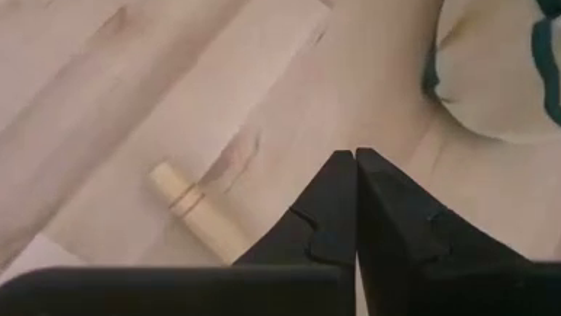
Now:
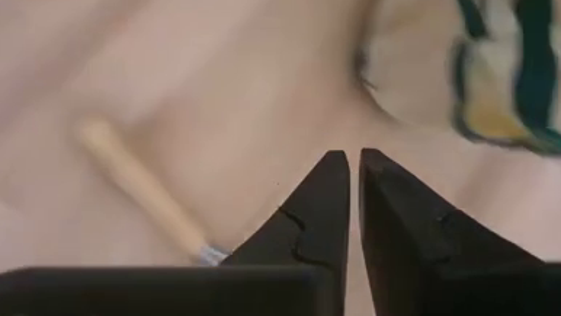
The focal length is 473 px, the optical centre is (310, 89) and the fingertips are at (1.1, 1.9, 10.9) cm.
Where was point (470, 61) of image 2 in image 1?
[553, 41]
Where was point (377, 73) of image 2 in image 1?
[446, 84]
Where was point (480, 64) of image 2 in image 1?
out of view
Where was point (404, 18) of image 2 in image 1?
[468, 15]
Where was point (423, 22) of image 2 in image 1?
[492, 17]
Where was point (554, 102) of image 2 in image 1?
out of view
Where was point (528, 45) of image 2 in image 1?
out of view
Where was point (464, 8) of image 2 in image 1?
out of view
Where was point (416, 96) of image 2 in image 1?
[499, 99]
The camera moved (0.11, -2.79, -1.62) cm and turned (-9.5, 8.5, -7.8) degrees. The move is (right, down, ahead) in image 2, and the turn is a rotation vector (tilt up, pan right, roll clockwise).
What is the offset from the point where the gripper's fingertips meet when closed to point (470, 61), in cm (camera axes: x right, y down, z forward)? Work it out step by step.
Match in image 1: (553, 41)
Lens distortion: small
With the camera's turn undone = (553, 41) rotated by (9.5, -8.5, 7.8) degrees = (484, -7)
Parallax in y = -7 - 61 = -68 px
Pixels from centre = -7 - 89 = -96 px
Depth = (focal length * move down - pixels from centre * move ahead) / parallax = (473 * (-2.79) - (-96) * (-1.62)) / (-68) = (-1319.67 - 155.52) / (-68) = -1475.19 / (-68) = 21.7 cm
Right of the camera = (x - centre x) * depth / focal length = (470 - 310) * 21.7 / 473 = 7.3 cm
Down from the camera = (y - centre y) * depth / focal length = (61 - 89) * 21.7 / 473 = -1.3 cm
From the fingertips = (right, down, depth) - fingertips = (7.3, -1.3, 21.7) - (1.1, 1.9, 10.9) = (6.2, -3.2, 10.8) cm
Would the fingertips close on that exact spot? no
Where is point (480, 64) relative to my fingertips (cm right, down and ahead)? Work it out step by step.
Match in image 1: out of view, so can't triangulate
Depth by eye ~ 21.2 cm
Right of the camera = (x - centre x) * depth / focal length = (480 - 310) * 21.2 / 473 = 7.6 cm
Down from the camera = (y - centre y) * depth / focal length = (64 - 89) * 21.2 / 473 = -1.1 cm
From the fingertips = (right, down, depth) - fingertips = (7.6, -1.1, 21.2) - (1.1, 1.9, 10.9) = (6.5, -3.0, 10.3) cm
Would the fingertips close on that exact spot? no
